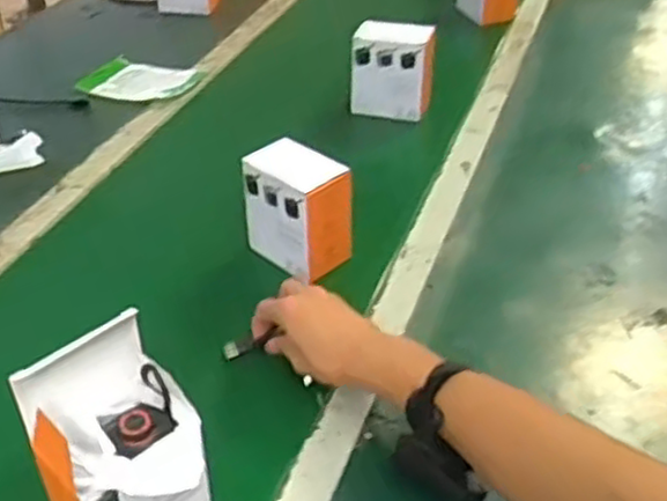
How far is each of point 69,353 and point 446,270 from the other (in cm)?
42.7

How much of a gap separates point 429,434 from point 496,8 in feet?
3.11

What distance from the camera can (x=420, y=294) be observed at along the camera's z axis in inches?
31.13

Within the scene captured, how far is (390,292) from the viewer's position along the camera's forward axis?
31.23 inches

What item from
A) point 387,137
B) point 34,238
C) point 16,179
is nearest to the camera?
point 34,238

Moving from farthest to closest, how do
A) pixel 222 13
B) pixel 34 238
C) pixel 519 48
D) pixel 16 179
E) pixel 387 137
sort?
pixel 222 13
pixel 519 48
pixel 387 137
pixel 16 179
pixel 34 238

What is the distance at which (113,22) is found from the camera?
1.40 metres

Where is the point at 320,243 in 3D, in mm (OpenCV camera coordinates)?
(-14, -7, 807)

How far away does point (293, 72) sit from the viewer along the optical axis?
1.20m

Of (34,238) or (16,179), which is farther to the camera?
(16,179)

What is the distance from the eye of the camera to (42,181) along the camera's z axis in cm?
98.7

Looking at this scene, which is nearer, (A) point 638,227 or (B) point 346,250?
(B) point 346,250

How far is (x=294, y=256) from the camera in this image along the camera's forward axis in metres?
0.82

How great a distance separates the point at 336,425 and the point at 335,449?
0.085 feet

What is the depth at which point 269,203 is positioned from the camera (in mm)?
806

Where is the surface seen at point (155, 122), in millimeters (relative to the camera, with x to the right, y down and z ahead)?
(-252, -181, 1112)

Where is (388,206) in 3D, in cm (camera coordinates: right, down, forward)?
(7.7, -6.3, 116.4)

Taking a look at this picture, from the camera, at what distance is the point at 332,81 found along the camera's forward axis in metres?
1.17

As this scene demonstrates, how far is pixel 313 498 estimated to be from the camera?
0.60m

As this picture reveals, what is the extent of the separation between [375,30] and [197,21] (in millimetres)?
486

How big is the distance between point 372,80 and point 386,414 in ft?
1.84

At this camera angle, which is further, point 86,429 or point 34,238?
point 34,238

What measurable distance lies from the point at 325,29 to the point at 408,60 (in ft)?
0.83
